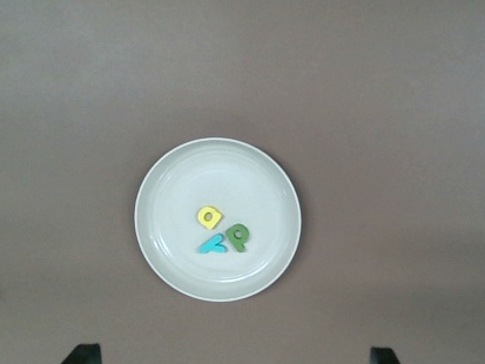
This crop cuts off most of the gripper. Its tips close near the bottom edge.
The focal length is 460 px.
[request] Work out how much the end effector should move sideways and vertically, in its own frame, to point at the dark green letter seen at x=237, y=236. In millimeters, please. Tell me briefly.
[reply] Move 24 millimeters left and 40 millimeters down.
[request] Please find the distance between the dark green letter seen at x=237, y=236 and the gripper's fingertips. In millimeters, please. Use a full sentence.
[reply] The gap between the jaw tips and the dark green letter seen at x=237, y=236 is about 393 millimeters.
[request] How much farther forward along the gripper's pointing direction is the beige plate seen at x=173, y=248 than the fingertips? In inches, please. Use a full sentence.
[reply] The approach depth from the fingertips to the beige plate seen at x=173, y=248 is about 15.5 inches.
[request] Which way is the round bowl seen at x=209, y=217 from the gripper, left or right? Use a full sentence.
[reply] Relative to the end effector, the round bowl seen at x=209, y=217 falls on the left.
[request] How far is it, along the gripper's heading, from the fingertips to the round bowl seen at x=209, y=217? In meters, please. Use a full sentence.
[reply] The along-axis distance from the fingertips to the round bowl seen at x=209, y=217 works out to 0.393 meters.
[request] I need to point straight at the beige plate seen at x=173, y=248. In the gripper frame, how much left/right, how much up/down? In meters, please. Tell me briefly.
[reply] It's 0.104 meters left and 0.056 meters down.
